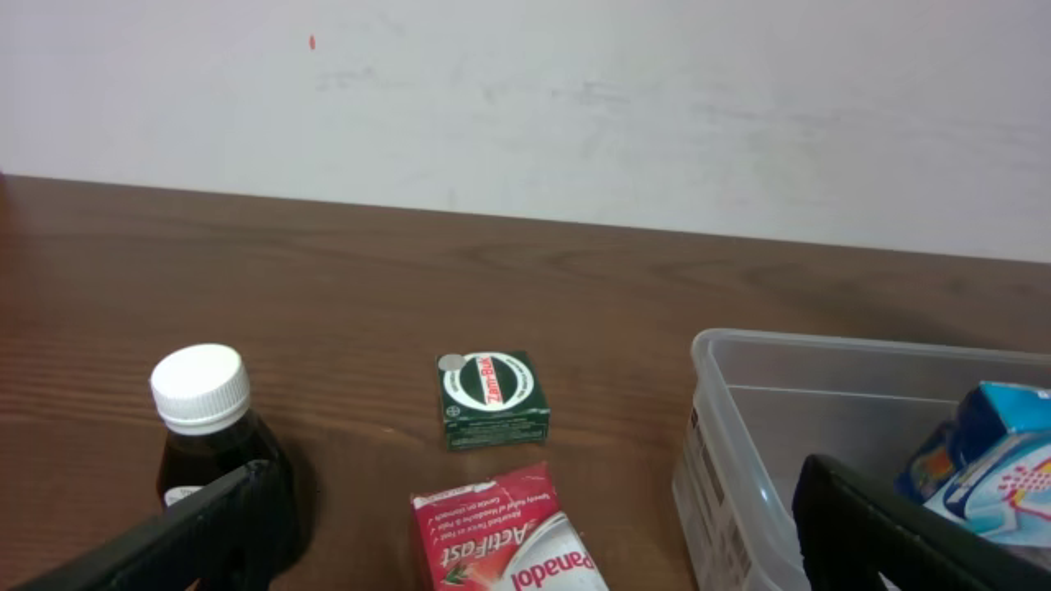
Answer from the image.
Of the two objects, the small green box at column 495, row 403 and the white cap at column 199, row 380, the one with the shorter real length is the white cap.
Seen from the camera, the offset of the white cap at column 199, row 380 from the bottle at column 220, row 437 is 0.4 cm to the left, 2.3 cm up and 0.7 cm back.
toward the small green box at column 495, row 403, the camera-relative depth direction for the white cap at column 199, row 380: farther
